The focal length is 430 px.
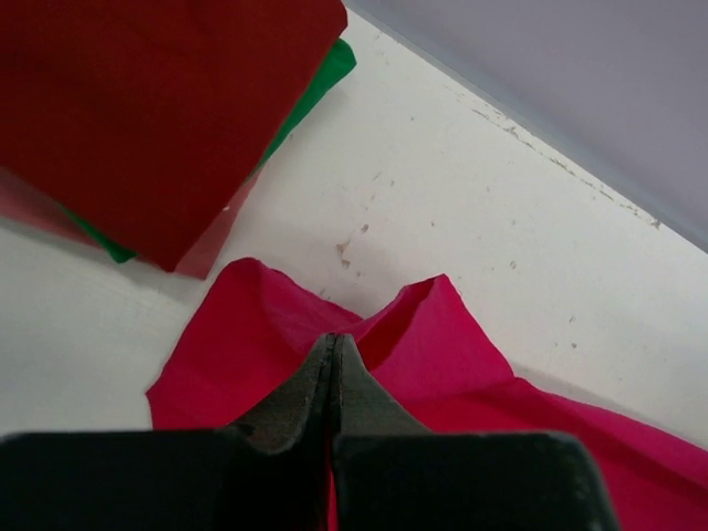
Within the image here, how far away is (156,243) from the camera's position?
0.788ft

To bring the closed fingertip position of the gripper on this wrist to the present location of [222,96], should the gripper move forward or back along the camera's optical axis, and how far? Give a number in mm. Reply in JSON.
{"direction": "forward", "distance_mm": 107}

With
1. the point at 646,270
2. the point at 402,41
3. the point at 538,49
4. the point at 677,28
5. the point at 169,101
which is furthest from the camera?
the point at 646,270

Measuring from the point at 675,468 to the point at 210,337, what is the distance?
1.426 ft

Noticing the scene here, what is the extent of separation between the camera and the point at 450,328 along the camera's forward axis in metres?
0.36

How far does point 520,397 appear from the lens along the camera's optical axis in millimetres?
373

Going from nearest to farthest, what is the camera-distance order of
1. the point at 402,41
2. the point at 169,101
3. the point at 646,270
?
1. the point at 169,101
2. the point at 402,41
3. the point at 646,270

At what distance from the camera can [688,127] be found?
42.8 cm

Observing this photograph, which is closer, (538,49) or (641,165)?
(538,49)

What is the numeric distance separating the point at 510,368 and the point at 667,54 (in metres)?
0.30

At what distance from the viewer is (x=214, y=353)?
0.32m

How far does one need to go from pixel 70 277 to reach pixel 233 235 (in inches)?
4.56

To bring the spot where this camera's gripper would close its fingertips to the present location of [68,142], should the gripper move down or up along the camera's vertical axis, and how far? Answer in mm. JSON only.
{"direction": "up", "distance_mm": 90}

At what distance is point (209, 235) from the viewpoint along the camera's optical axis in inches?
12.25

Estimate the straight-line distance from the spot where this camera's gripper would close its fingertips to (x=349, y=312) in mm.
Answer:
212

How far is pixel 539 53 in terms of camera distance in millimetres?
415

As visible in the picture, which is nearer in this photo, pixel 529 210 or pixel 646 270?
pixel 529 210

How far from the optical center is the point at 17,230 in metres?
0.29

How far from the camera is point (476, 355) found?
0.36 m

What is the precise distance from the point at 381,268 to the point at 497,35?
25.5cm

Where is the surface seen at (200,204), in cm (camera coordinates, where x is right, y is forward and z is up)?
(-9.4, 25.2, 3.8)

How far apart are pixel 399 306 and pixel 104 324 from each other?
212mm

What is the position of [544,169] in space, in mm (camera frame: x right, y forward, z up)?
(206, 482, 111)

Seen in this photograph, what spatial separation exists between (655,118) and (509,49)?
16.6 centimetres

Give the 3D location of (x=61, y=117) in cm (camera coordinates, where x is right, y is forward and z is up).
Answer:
(-15.4, 21.9, 7.8)

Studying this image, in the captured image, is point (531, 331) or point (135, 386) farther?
point (531, 331)

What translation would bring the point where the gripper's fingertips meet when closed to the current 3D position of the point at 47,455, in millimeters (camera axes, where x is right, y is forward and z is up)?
(-16, -116, 10)
